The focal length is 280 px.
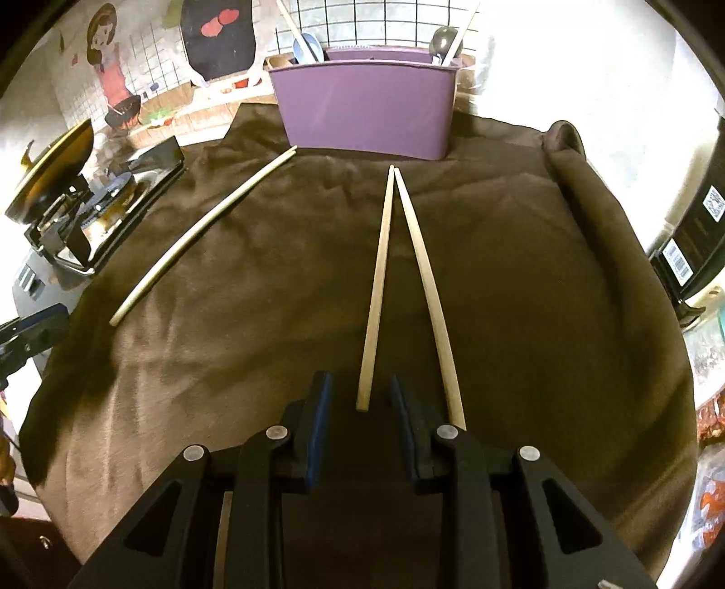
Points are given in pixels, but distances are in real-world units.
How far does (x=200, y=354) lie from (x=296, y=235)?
104 millimetres

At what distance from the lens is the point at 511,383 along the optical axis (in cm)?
12.4

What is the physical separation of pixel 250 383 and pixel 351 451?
0.062m

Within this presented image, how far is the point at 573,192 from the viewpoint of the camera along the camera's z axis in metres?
0.181

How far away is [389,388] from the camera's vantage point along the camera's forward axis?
0.423ft

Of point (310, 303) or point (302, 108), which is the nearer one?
point (310, 303)

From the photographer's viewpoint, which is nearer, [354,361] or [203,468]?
[203,468]

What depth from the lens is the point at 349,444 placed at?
115mm

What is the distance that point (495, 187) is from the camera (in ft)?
0.681

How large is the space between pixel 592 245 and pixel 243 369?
26.8cm

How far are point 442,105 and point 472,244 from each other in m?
0.138

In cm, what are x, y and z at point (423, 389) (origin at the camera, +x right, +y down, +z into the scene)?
(3.0, 3.9, 12.7)

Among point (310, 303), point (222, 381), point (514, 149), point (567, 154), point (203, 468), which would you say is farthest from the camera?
point (514, 149)

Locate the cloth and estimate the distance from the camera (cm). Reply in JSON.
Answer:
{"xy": [498, 272], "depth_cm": 16.3}

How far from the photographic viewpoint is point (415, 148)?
241 mm

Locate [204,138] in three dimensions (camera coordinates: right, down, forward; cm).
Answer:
(-27.7, -29.8, 36.8)

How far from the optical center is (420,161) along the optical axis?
234 millimetres

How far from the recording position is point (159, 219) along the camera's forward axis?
8.49 inches
